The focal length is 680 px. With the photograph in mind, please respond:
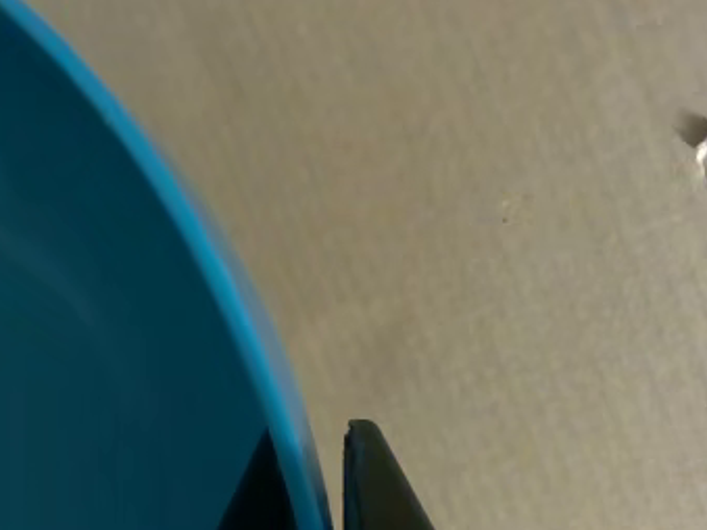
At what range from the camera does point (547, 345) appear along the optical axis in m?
0.20

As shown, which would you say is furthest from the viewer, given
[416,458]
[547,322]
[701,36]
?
[416,458]

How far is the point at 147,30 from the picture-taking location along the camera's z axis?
0.21 meters

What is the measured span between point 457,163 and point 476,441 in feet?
0.28

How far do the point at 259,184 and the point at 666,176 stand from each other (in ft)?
0.39

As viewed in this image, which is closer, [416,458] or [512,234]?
[512,234]

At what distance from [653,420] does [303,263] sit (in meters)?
0.11

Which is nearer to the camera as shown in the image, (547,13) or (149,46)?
(547,13)

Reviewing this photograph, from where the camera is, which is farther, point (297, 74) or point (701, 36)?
point (297, 74)

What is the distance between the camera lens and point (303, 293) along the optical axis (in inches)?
8.57

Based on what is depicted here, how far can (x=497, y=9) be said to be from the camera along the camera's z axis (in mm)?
183

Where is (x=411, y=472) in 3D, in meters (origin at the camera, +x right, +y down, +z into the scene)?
(0.019, 0.066, 0.221)

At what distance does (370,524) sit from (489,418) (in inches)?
5.74

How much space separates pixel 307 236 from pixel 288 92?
45 mm

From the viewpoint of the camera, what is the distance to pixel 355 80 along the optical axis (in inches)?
7.81

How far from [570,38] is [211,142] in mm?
112

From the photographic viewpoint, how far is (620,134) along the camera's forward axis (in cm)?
18.2

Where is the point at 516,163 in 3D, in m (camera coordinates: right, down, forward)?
(0.046, -0.029, 0.191)

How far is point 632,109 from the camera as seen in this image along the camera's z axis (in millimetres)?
180

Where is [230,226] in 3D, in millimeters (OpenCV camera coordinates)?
(-40, -13, 219)

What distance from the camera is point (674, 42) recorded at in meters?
0.17

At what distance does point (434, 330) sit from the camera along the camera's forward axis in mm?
208

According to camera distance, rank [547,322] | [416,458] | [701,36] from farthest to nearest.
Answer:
[416,458] → [547,322] → [701,36]
